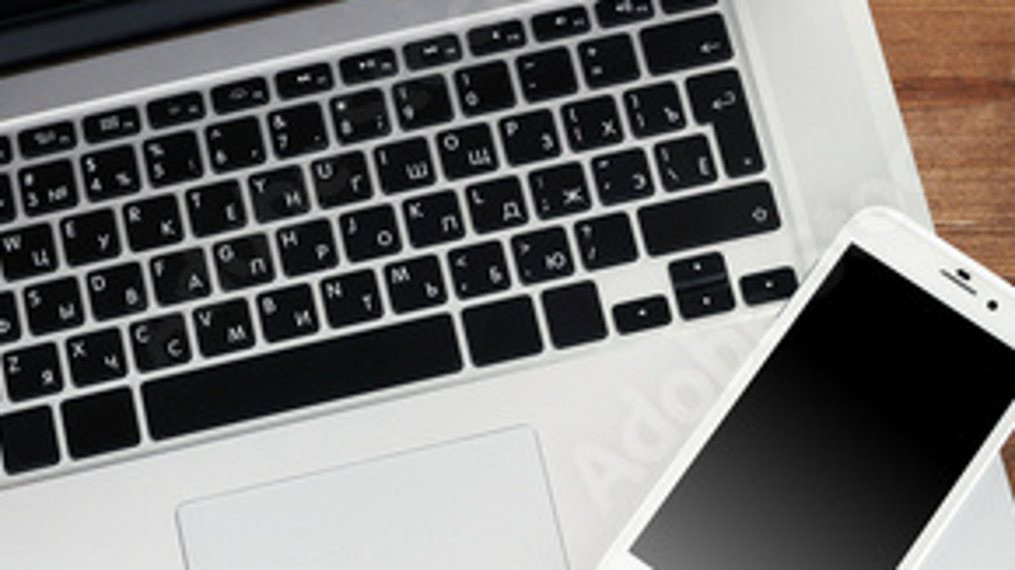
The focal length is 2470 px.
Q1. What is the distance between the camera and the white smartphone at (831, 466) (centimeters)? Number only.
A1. 69.2

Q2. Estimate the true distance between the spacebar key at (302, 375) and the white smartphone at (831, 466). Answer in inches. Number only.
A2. 6.0

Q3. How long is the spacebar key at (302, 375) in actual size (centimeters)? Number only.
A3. 9.0

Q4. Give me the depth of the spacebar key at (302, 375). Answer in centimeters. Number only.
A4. 69.9

